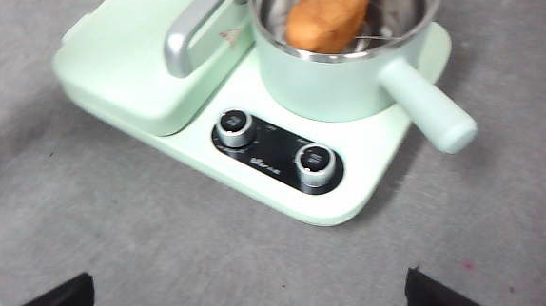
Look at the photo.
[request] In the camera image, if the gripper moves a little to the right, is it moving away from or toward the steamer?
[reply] toward
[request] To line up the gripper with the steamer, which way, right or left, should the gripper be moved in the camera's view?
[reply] right
